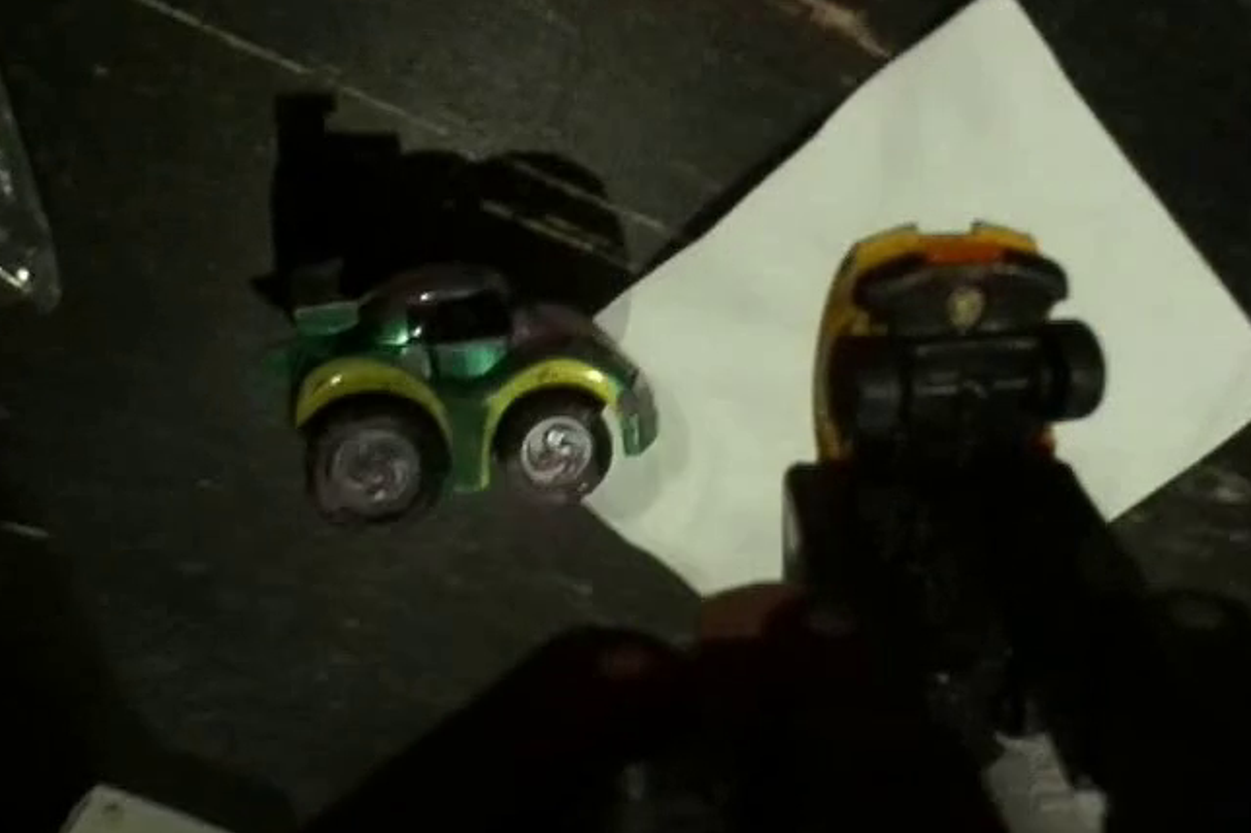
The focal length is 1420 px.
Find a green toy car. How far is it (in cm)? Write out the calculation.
Location: (459, 385)
Endpoints: (293, 407), (636, 369)
Apparent size = sqrt((636 - 293)^2 + (407 - 369)^2) = 345 px
Real size: about 7.7 cm
Depth = focal length * real size / apparent size = 1420 * 7.7 / 345 = 31.7 cm
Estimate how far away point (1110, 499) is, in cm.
42.0
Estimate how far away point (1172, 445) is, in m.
0.412
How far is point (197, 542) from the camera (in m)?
0.378
